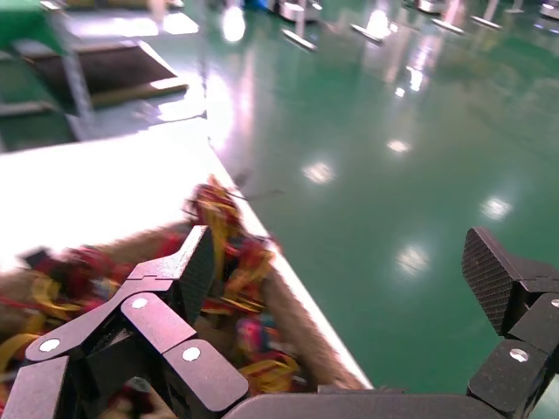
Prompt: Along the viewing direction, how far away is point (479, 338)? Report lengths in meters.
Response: 1.373 meters.

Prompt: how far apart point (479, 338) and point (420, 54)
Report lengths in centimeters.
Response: 328.1 centimeters.

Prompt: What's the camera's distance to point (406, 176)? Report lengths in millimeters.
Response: 2133 millimeters.

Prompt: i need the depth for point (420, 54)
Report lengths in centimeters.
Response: 380.7 centimeters.

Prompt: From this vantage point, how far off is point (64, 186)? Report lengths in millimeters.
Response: 834 millimeters.

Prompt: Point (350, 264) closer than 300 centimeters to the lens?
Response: Yes.

